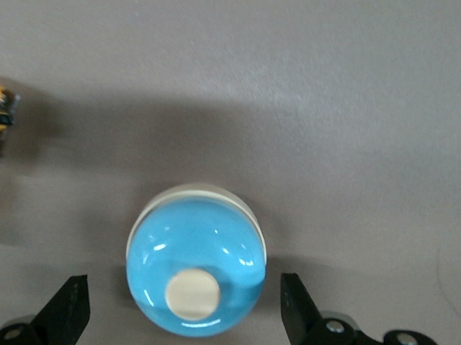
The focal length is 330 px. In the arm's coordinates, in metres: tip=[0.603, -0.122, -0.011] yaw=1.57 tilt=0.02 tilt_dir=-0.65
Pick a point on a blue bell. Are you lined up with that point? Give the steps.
Blue bell: at (195, 269)
Where the gripper would land: (184, 280)
Error right in the picture ~ 0.007 m
Error up in the picture ~ 0.026 m
Picture right, in the arm's axes = (cos(yaw), sin(yaw)) = (cos(1.57), sin(1.57)) = (0.001, 1.000)
Picture up, in the arm's axes = (-sin(yaw), cos(yaw)) = (-1.000, 0.001)
Move = error right * picture right + error up * picture up = 0.007 * (0.001, 1.000) + 0.026 * (-1.000, 0.001) = (-0.026, 0.007) m
Target = tip + move = (0.603, -0.122) + (-0.026, 0.007) = (0.577, -0.115) m
Distance to move = sqrt((-0.026)**2 + 0.007**2) = 0.027 m
Lined up (within 0.02 m)? 0.027 >= 0.02, so no
